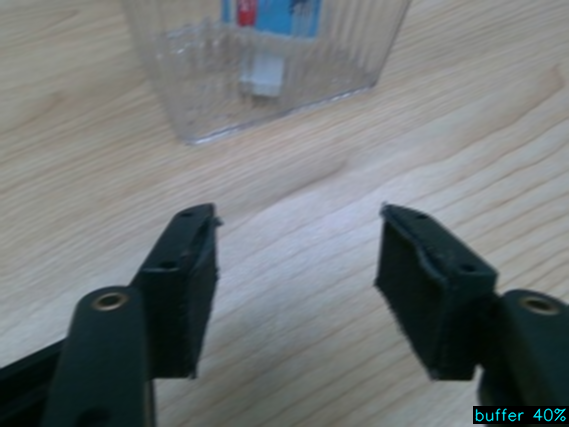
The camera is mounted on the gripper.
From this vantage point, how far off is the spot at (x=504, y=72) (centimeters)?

20.0 cm

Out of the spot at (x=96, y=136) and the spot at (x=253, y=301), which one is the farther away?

the spot at (x=96, y=136)

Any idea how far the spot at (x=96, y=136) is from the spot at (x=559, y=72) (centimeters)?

22.5 cm

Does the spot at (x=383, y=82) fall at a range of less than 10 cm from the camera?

no

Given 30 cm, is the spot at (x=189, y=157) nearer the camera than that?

yes

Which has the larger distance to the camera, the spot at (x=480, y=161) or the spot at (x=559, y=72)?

the spot at (x=559, y=72)

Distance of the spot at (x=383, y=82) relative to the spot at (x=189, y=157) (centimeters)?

10.1 cm

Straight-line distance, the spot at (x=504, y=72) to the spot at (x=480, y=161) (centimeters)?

6.5 cm

